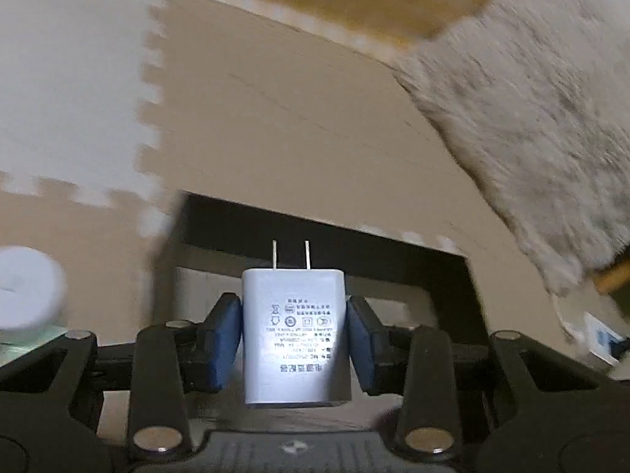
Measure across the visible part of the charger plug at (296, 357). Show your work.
Actual span ≈ 4.4 cm
Opposite edges: (295, 268), (297, 408)
Span in the image = √((297 − 295)² + (408 − 268)²) = 140 px
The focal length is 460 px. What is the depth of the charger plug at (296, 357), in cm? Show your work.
Depth = focal length × actual span / span in the image = 460 × 4.4 / 140 = 14.5 cm
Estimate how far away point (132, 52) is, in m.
0.366
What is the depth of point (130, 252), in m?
0.260
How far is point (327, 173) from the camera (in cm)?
39.4
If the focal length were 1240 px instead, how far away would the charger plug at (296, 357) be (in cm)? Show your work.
Depth = focal length × actual span / span in the image = 1240 × 4.4 / 140 = 39.0 cm
